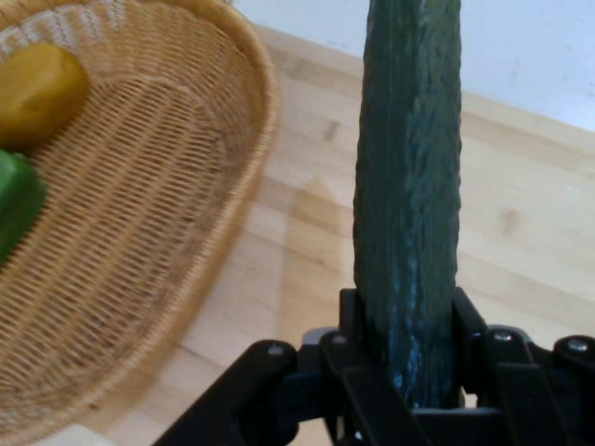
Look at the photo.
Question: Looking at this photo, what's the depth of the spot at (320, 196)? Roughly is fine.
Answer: 41 cm

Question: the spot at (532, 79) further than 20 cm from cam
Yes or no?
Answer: Yes

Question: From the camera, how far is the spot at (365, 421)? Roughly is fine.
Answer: 10 cm

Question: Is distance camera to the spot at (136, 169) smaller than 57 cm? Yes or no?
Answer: Yes

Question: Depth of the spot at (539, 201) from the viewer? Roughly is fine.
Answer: 40 cm

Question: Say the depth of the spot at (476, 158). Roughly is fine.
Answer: 42 cm

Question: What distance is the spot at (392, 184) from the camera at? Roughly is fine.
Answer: 16 cm

